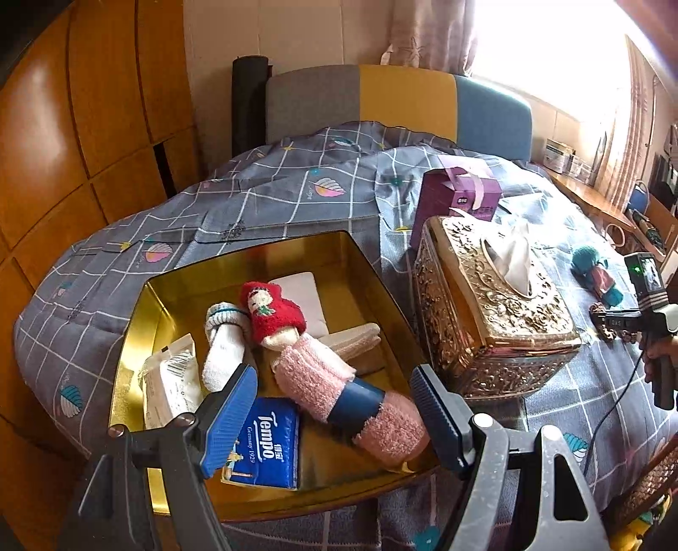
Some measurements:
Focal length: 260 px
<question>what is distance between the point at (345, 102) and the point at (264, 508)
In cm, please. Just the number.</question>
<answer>110</answer>
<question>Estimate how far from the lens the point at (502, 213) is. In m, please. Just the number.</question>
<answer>0.47</answer>
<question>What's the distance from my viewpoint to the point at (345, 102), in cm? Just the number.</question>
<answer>79</answer>
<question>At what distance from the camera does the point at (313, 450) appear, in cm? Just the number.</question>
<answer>19</answer>
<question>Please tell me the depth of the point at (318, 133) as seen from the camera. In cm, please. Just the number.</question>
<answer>72</answer>
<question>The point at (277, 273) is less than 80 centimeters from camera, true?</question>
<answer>yes</answer>
